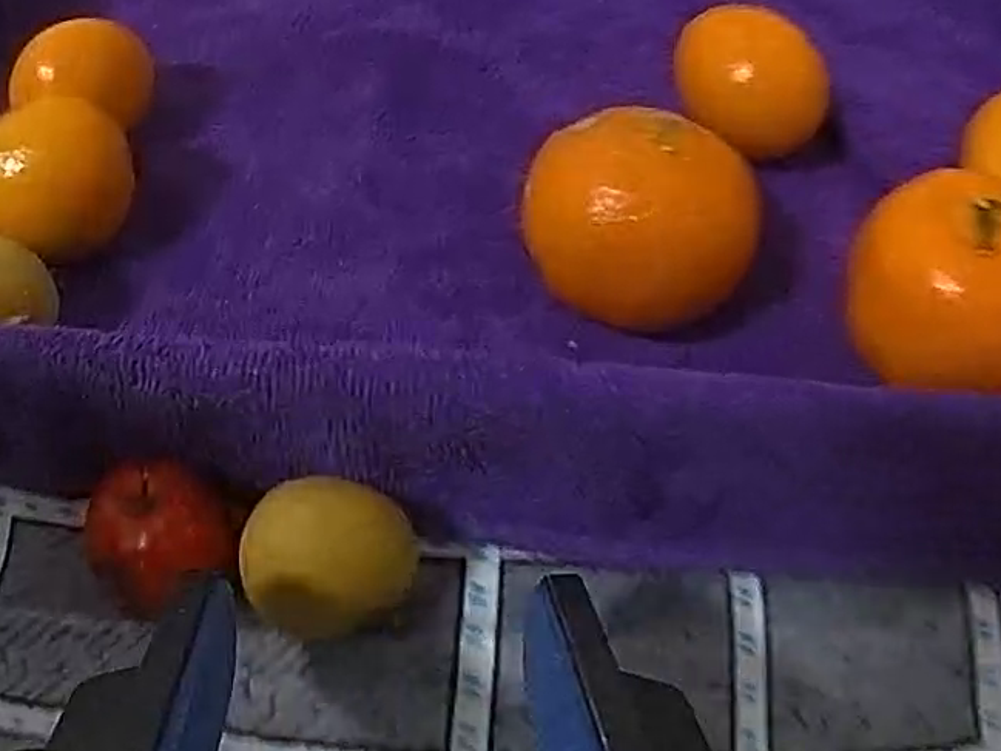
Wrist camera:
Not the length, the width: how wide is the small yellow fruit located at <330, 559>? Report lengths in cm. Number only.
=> 2.6
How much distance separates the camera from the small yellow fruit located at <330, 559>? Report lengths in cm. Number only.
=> 13.2
